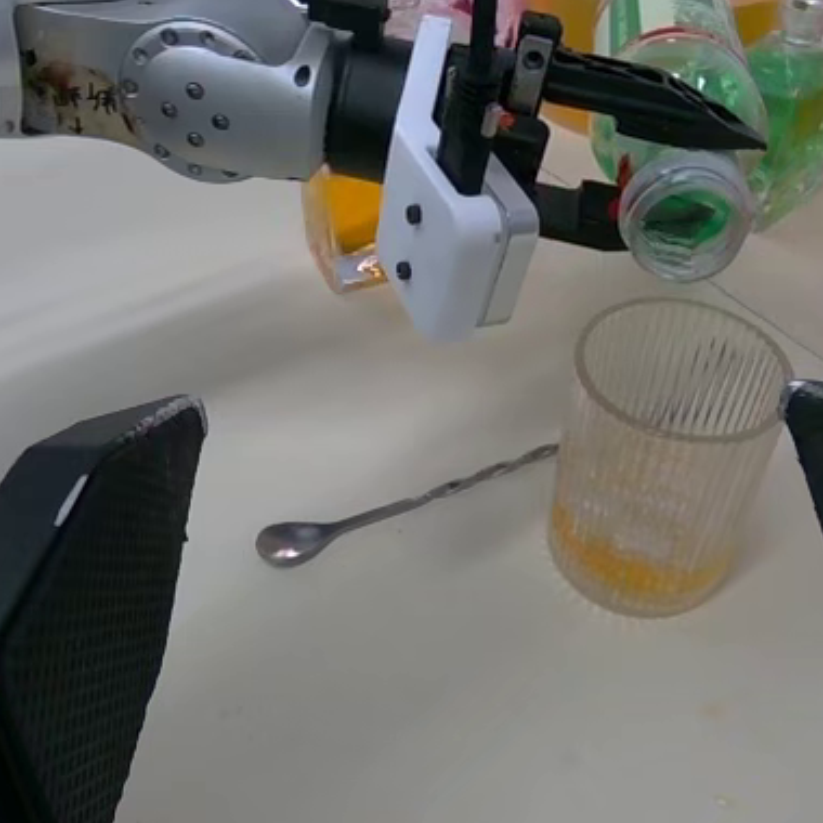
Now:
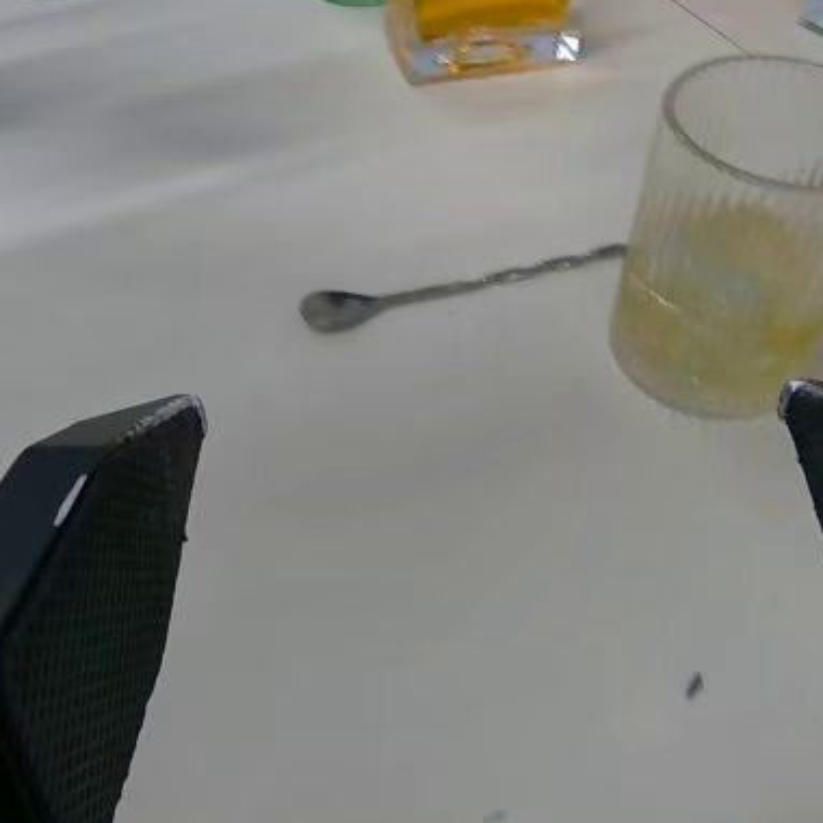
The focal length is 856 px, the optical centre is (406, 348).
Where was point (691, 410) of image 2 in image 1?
[630, 610]
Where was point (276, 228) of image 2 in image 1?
[225, 459]
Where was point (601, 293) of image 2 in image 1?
[536, 497]
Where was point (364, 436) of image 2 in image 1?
[332, 675]
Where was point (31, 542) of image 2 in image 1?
on the gripper
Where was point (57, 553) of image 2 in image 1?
on the gripper
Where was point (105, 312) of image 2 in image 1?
hidden
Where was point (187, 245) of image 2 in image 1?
hidden
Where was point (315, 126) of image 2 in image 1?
[252, 346]
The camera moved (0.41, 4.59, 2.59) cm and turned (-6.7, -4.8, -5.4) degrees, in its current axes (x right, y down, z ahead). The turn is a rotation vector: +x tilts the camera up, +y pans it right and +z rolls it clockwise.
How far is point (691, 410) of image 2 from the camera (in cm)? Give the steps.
In image 1: (630, 610)
Lens distortion: small
Without the rotation = (630, 610) rotated by (6.7, 4.8, 5.4) degrees = (679, 532)
Shift in y = 532 - 410 = 122 px
Pixels from centre = 532 - 348 = 184 px
Depth = (focal length × move down - pixels from centre × move ahead) / shift = (856 × 4.59 - 184 × 2.59) / 122 = (3929.04 - 476.56) / 122 = 3452.48 / 122 = 28.3 cm
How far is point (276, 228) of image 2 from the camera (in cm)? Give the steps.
In image 1: (225, 459)
Lens distortion: small
Without the rotation = (225, 459) rotated by (6.7, 4.8, 5.4) degrees = (295, 344)
Shift in y = 344 - 228 = 116 px
Pixels from centre = 344 - 348 = -4 px
Depth = (focal length × move down - pixels from centre × move ahead) / shift = (856 × 4.59 - (-4) × 2.59) / 116 = (3929.04 - (-10.36)) / 116 = 3939.4 / 116 = 34.0 cm
